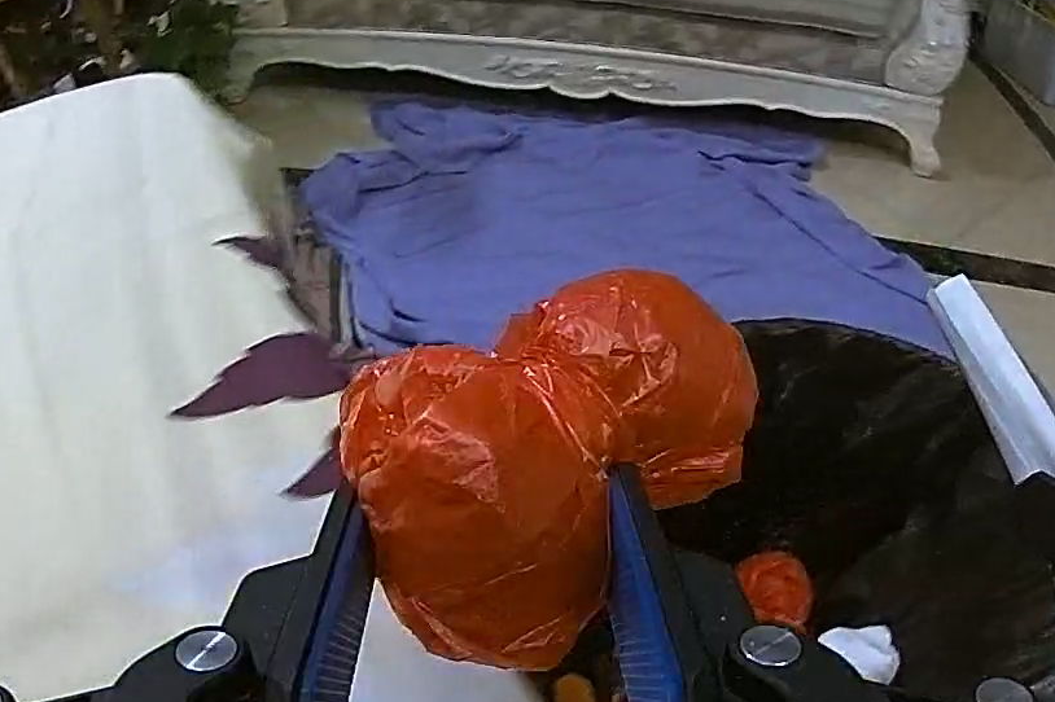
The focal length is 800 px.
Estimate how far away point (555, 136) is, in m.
1.57
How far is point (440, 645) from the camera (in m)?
0.11
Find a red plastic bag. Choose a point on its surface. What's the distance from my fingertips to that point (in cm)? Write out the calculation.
Where the fingertips would meet: pixel (484, 509), depth: about 13.1 cm
Red plastic bag: pixel (643, 334), depth: about 12.7 cm
Forward = object depth - fingertip depth = 12.7 - 13.1 = -0.4 cm
Right of the fingertips: about 2.6 cm
Down from the fingertips: about -3.0 cm
Total distance = sqrt(forward^2 + right^2 + down^2) = sqrt((-0.4)^2 + 2.6^2 + (-3.0)^2) = 4.0 cm
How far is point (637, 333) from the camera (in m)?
0.13
